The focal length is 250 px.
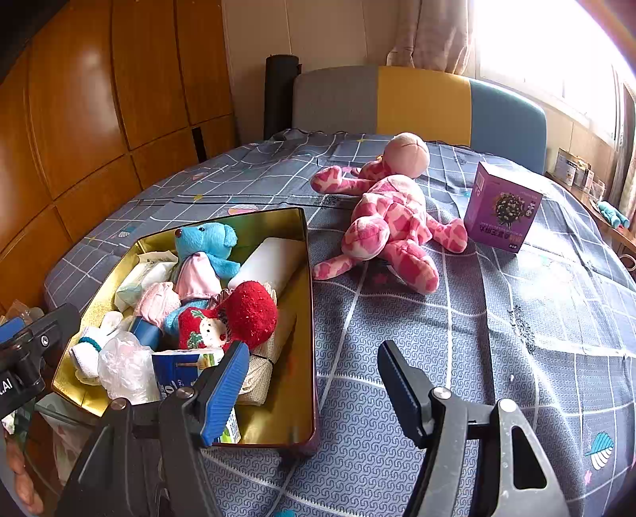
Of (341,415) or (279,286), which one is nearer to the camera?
(341,415)

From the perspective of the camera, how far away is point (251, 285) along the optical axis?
0.646 feet

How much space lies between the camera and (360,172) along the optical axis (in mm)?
389

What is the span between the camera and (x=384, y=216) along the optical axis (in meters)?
0.245

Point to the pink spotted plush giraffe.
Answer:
(392,222)

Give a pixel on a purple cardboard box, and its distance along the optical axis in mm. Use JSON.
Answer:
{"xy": [501, 207], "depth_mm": 264}

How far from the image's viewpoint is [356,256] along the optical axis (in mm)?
219

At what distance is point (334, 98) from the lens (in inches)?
31.78

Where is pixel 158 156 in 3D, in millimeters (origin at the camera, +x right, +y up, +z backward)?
(-682, 537, -821)

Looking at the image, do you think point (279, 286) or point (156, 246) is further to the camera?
point (156, 246)

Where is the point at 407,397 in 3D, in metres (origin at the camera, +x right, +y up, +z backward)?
(0.033, -0.042, -0.074)

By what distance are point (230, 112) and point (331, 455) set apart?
5.171 feet

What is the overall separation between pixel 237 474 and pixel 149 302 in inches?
7.35

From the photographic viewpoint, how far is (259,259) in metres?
0.281

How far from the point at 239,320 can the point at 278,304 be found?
69 millimetres

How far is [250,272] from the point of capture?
26.6 cm

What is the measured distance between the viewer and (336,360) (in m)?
0.201

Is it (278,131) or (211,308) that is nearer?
(211,308)

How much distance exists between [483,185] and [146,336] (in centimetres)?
45.2
